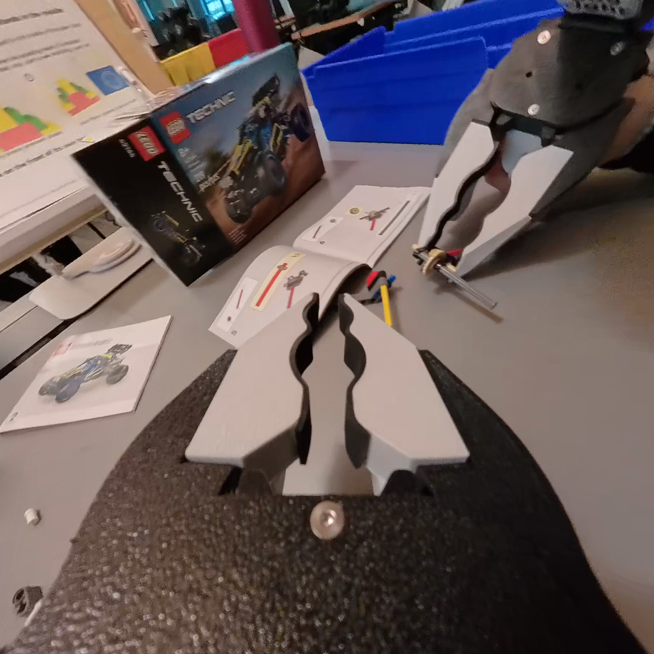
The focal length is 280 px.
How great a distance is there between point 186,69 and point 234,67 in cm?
176.3

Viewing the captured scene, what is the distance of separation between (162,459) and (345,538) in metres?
0.04

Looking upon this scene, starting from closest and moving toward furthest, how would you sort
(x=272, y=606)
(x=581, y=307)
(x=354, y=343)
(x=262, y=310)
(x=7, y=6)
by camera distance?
(x=272, y=606), (x=354, y=343), (x=581, y=307), (x=262, y=310), (x=7, y=6)

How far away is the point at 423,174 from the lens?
1.126 feet

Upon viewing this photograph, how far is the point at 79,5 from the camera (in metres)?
0.30

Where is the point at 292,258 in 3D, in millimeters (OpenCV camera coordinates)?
(-32, -64, 264)

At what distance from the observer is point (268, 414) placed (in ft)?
0.24

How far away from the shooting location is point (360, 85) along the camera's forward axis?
387 mm

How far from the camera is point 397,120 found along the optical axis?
1.287 feet

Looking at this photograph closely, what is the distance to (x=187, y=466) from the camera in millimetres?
63

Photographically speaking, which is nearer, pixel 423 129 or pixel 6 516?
pixel 6 516

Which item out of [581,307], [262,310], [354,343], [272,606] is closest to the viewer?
[272,606]

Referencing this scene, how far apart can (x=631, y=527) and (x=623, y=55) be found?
24.0 cm

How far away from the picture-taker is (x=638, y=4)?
0.450 ft

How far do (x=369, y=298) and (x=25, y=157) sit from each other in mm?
349

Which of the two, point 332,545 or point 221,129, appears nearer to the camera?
point 332,545

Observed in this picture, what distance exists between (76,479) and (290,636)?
0.24m

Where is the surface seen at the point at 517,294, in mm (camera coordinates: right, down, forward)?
(137, -24, 200)

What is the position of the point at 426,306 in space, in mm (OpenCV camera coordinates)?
(77, -16, 215)

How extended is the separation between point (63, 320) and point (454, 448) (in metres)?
0.45

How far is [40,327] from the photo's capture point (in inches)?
13.76

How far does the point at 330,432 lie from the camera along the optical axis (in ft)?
0.57

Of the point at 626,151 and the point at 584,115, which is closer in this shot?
the point at 584,115
